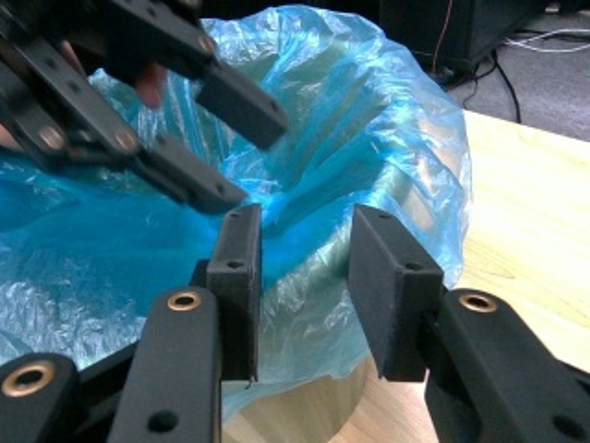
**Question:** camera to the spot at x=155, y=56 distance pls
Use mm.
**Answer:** About 178 millimetres.

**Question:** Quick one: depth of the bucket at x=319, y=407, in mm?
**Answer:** About 239 millimetres.

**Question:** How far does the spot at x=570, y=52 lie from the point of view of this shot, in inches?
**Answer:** About 64.4 inches.

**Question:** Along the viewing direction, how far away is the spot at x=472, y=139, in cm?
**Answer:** About 44.3 centimetres.

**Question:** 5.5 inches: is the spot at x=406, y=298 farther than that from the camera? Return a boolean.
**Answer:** False

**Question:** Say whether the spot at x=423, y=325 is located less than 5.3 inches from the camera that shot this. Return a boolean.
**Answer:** True

